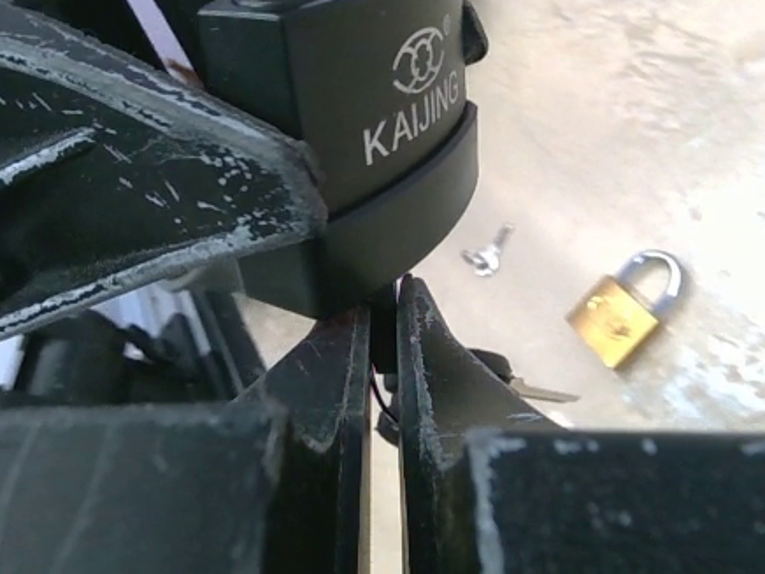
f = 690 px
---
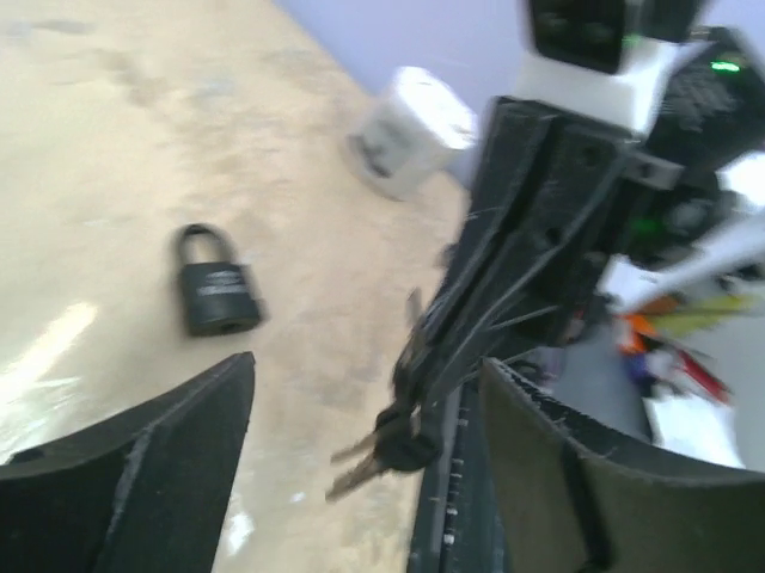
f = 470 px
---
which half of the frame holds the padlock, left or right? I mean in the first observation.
Right.
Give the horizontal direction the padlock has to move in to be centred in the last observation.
Right.
